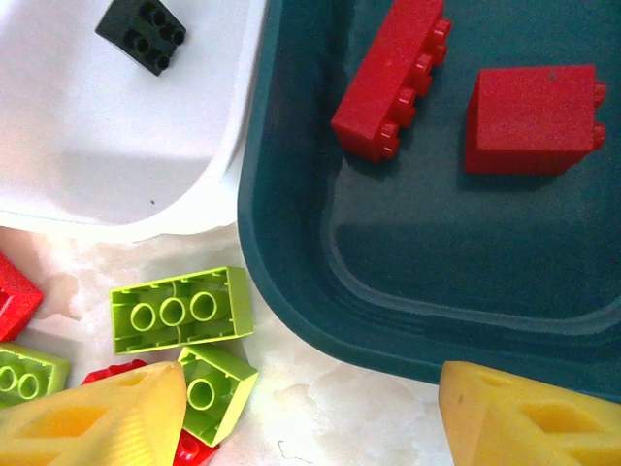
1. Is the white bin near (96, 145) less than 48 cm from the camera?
Yes.
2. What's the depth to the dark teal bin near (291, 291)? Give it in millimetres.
125 mm.
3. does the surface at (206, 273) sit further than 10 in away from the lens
No.
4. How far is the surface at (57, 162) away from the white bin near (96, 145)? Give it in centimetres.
2.6 cm.
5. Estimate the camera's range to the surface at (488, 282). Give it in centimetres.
16.0 cm.
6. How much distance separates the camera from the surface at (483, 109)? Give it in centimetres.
14.1 cm.
